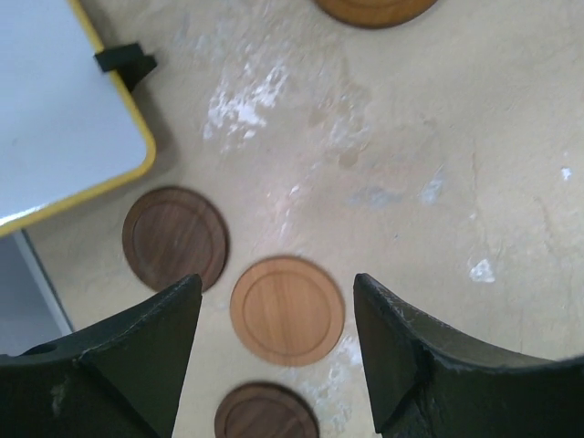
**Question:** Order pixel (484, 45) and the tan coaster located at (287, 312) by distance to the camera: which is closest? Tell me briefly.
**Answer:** Pixel (484, 45) is closest.

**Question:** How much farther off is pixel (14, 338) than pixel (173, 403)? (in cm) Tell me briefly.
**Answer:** By about 19.9 centimeters.

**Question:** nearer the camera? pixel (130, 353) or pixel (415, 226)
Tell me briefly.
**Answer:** Pretty sure it's pixel (130, 353).

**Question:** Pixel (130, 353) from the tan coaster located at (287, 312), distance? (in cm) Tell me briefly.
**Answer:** That's roughly 20.0 centimeters.

